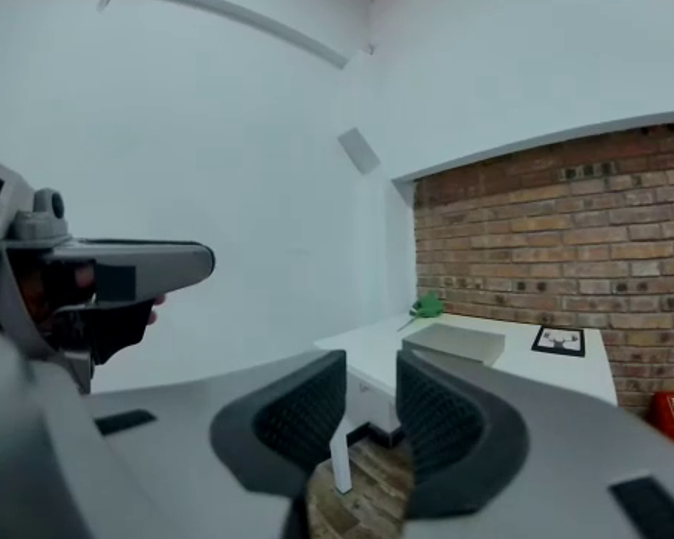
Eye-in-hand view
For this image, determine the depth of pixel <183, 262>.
Around 12.9 centimeters
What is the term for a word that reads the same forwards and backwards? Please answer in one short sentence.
Such a word is called a palindrome.
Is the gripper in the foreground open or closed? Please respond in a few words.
It is open.
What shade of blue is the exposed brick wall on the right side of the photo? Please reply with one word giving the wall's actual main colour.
Brown
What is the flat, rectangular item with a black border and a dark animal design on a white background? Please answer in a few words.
A framed deer picture
